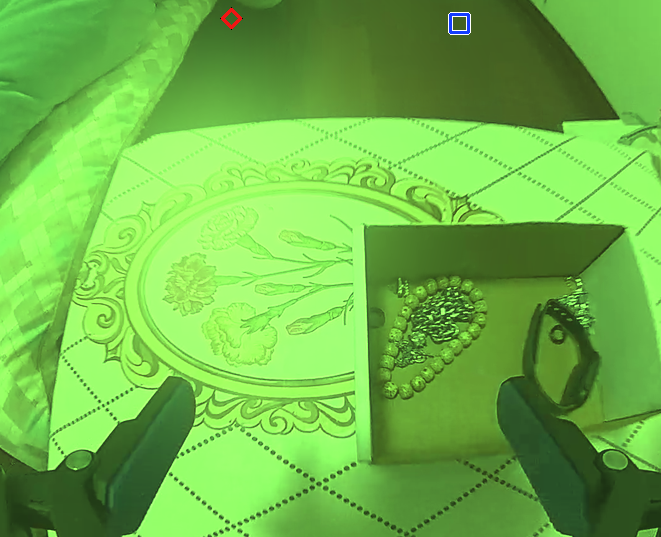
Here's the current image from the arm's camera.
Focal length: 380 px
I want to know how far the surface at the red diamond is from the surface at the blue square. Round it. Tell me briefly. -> I'd say 0.88 m.
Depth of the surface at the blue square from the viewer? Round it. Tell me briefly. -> The camera is 1.15 m from the surface at the blue square.
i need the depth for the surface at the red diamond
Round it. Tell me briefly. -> Roughly 1.24 m from the viewpoint.
